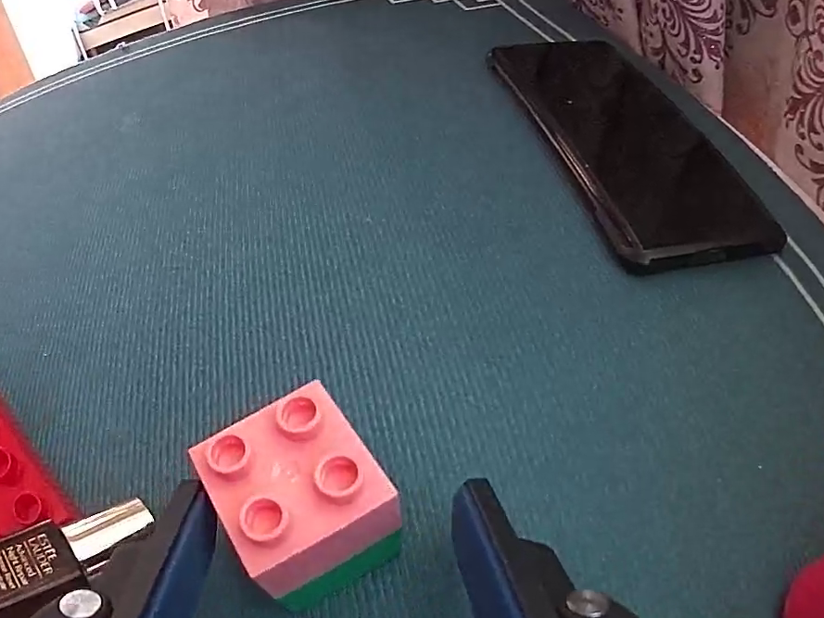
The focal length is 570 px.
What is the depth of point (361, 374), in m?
0.166
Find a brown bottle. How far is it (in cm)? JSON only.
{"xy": [6, 579], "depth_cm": 10.6}
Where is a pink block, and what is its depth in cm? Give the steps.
Pixel: (298, 495)
Edge pixels: (255, 413), (339, 564)
Span in the image = √((339 - 255)² + (564 - 413)²) = 173 px
Real span ≈ 3.6 cm
Distance = focal length × real span / span in the image = 570 × 3.6 / 173 = 11.9 cm
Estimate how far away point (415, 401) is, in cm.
15.8
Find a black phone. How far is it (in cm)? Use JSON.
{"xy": [669, 202], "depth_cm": 17.9}
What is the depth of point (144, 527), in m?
0.129
